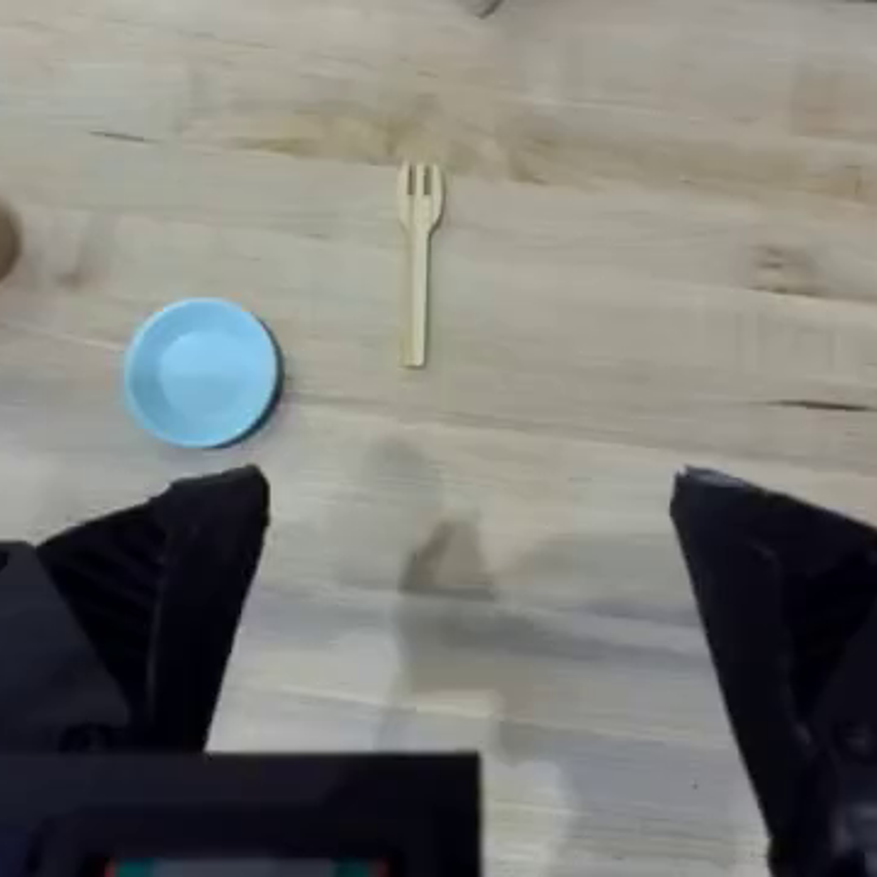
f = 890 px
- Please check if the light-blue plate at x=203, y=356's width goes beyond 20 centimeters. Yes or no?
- no
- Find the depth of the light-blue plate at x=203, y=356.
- 46.4 centimeters
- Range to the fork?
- 47.7 centimeters
